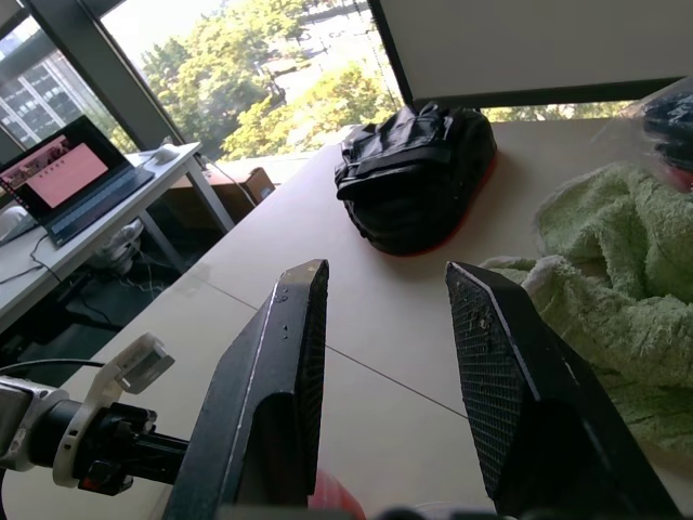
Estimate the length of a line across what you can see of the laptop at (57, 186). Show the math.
Actual size ≈ 24.8 cm
Opposite edges: (27, 210), (112, 145)
Size in the image = √((112 - 27)² + (210 - 145)²) = 107 px
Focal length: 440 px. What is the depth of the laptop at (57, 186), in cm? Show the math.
Depth = focal length · actual size / size in the image = 440 · 24.8 / 107 = 102.0 cm
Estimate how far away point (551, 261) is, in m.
0.28
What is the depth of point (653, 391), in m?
0.26
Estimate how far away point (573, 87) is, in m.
0.61
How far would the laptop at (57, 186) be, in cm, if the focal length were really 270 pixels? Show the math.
Depth = focal length · actual size / size in the image = 270 · 24.8 / 107 = 62.6 cm
